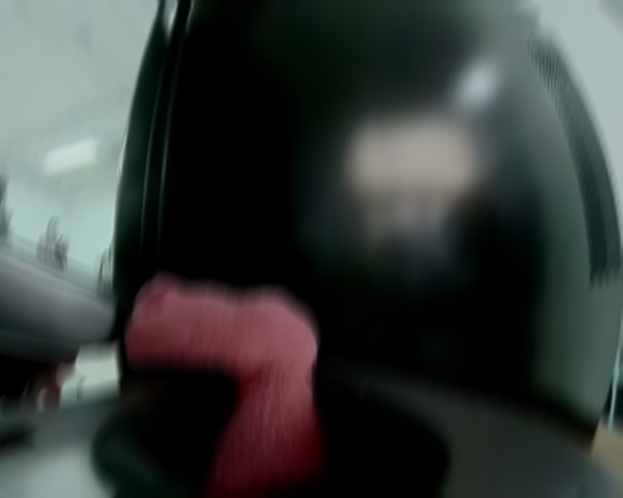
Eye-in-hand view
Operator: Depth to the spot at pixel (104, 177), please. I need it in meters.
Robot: ~3.08 m
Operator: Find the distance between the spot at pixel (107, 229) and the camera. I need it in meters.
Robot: ~3.23 m
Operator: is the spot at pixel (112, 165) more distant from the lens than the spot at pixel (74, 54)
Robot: yep
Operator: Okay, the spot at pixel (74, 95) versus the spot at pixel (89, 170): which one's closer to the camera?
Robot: the spot at pixel (74, 95)
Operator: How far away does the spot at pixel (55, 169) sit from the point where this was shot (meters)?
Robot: ~2.69 m
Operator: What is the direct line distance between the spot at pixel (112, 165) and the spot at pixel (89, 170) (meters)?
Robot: ~0.56 m
